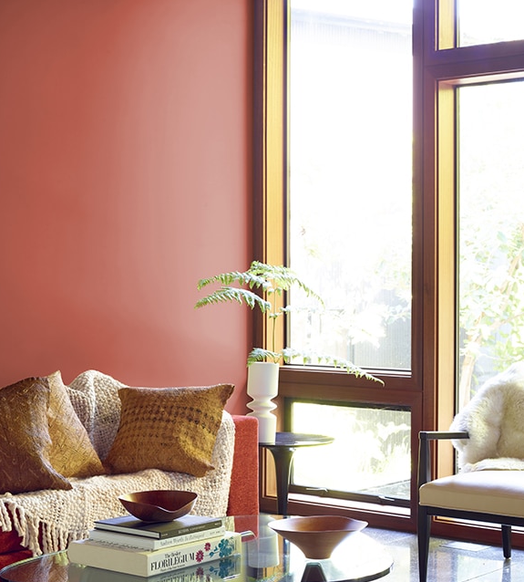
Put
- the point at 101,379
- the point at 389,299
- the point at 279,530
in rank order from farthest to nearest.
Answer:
the point at 389,299
the point at 101,379
the point at 279,530

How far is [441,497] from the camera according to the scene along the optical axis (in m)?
3.95

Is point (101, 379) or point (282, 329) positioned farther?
point (282, 329)

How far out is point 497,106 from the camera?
5.01 meters

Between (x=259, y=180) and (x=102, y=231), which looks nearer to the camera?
(x=102, y=231)

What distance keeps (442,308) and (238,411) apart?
1.26 m

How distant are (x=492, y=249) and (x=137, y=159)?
1796 mm

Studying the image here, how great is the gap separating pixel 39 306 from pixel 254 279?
1023 mm

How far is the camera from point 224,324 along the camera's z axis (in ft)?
17.8

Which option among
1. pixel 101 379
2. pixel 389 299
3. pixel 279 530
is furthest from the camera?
pixel 389 299

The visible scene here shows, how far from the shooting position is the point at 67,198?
4603mm

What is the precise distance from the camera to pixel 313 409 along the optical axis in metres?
5.50

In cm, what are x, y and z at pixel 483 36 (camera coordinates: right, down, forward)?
(108, -124, 499)

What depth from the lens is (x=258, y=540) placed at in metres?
2.92

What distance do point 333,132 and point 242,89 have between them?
1.82 feet

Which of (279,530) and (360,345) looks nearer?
(279,530)

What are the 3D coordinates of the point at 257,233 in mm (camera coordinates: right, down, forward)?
(-25, -315, 5599)

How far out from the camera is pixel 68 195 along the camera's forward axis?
461 centimetres

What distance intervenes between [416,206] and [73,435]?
2.16m

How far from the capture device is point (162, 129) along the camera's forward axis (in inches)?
200

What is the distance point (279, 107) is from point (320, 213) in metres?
0.66

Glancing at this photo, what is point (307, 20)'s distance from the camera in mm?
5642

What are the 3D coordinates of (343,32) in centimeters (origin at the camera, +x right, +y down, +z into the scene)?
(44, -140, 549)
